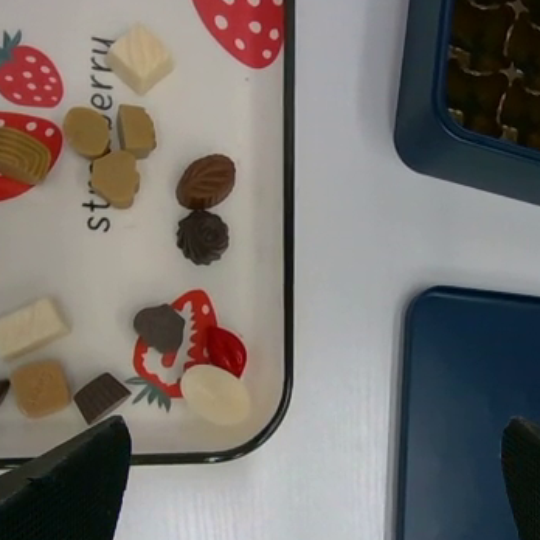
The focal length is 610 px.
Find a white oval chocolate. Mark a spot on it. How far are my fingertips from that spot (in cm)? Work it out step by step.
Where the fingertips would meet: pixel (315, 436), depth: about 14.9 cm
White oval chocolate: pixel (214, 393), depth: about 32.0 cm
Forward = object depth - fingertip depth = 32.0 - 14.9 = 17.1 cm
Right of the fingertips: about -5.6 cm
Down from the fingertips: about -0.2 cm
Distance = sqrt(forward^2 + right^2 + down^2) = sqrt(17.1^2 + (-5.6)^2 + (-0.2)^2) = 18.0 cm
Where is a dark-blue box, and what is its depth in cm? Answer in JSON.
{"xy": [439, 145], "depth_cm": 35.3}
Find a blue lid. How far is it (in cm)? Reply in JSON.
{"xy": [491, 357], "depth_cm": 39.6}
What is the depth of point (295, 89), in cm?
36.5
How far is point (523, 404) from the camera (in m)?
0.40
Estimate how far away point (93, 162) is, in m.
0.31
